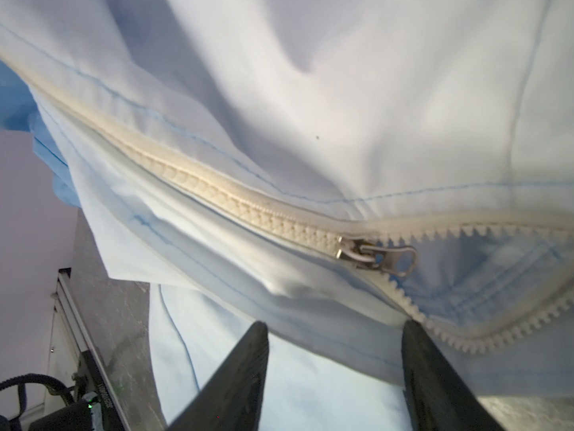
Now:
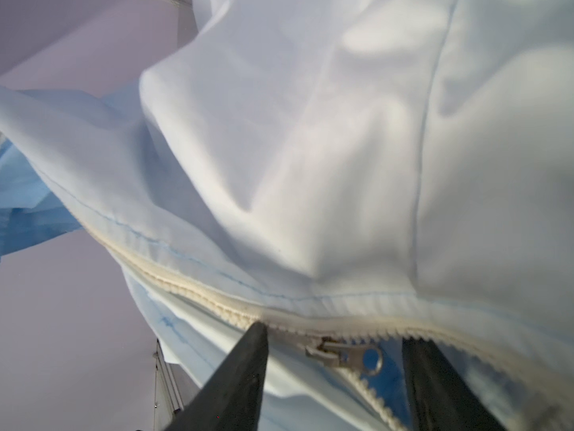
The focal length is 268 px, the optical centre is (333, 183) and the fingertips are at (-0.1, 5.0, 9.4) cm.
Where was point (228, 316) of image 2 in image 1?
[244, 211]
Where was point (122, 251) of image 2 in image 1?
[88, 114]
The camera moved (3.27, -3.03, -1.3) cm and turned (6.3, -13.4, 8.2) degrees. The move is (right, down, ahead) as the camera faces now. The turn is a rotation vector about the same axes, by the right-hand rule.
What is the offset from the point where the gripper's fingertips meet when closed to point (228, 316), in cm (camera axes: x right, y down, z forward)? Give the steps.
Same point in image 1: (244, 211)
Lens distortion: small
Without the rotation = (244, 211) rotated by (-6.3, 13.4, -8.2) degrees = (315, 247)
Parallax in x = 315 - 228 = 87 px
Pixels from centre = 315 - 333 = -18 px
Depth = (focal length * move right - pixels from centre * move ahead) / parallax = (268 * 3.27 - (-18) * (-1.3)) / 87 = (876.36 - 23.4) / 87 = 852.96 / 87 = 9.8 cm
Right of the camera: about -3.8 cm
Down from the camera: about 4.6 cm
Offset = (right, down, depth) - fingertips = (-3.8, 4.6, 9.8) - (-0.1, 5.0, 9.4) = (-3.7, -0.4, 0.4) cm
Between the fingers? maybe
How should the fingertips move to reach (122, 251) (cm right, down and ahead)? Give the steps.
Same point in image 1: (88, 114)
Lens distortion: small, but non-square pixels can throw off triangulation
Depth: about 10.9 cm
Right of the camera: about -8.6 cm
Down from the camera: about 2.6 cm
Offset = (right, down, depth) - fingertips = (-8.6, 2.6, 10.9) - (-0.1, 5.0, 9.4) = (-8.5, -2.4, 1.5) cm
Between the fingers? no
